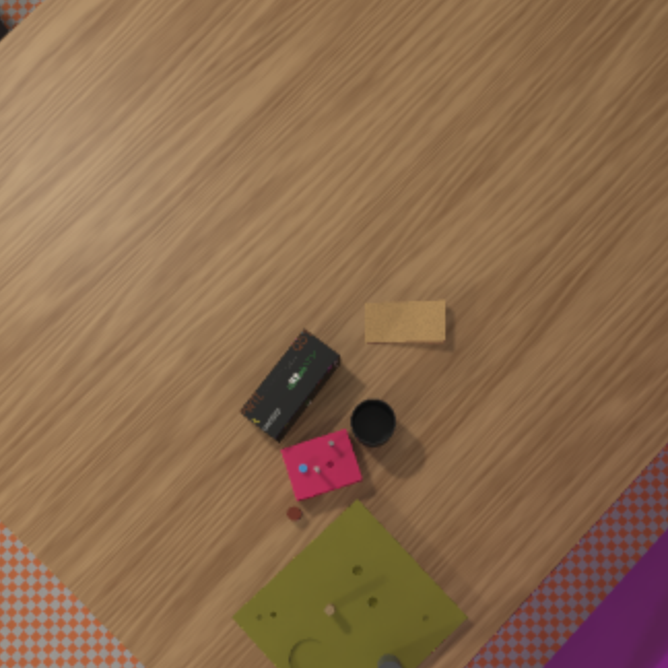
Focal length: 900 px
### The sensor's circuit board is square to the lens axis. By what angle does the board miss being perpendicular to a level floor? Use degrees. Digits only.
77

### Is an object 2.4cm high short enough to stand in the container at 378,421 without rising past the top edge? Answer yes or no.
Yes

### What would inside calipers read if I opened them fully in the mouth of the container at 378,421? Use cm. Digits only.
5.0

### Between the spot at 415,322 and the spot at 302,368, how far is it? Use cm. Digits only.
15.2

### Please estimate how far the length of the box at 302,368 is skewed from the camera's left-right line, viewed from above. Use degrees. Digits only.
53

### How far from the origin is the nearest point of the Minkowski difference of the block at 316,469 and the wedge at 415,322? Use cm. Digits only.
11.0

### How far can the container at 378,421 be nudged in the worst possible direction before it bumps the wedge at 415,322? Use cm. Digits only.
7.8

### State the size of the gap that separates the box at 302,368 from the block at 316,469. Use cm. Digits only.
1.1

